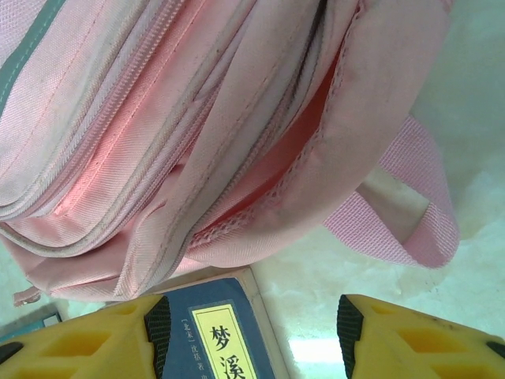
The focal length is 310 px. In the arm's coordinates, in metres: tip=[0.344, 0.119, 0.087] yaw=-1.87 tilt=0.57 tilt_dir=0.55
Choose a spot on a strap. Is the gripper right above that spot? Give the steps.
Strap: at (439, 230)
Where the gripper would land: (316, 248)
Error right in the image ≈ 0.056 m
Error up in the image ≈ 0.014 m
Image right, in the arm's axes = (cos(yaw), sin(yaw)) = (cos(-1.87), sin(-1.87)) = (-0.295, -0.956)
Image up, in the arm's axes = (-sin(yaw), cos(yaw)) = (0.956, -0.295)
Move = error right * image right + error up * image up = 0.056 * (-0.295, -0.956) + 0.014 * (0.956, -0.295) = (-0.003, -0.058) m
New position = tip + move = (0.344, 0.119) + (-0.003, -0.058) = (0.341, 0.061) m
Distance to move = sqrt((-0.003)^2 + (-0.058)^2) = 0.058 m
Lined up (within 0.02 m)? 0.058 >= 0.02, so no
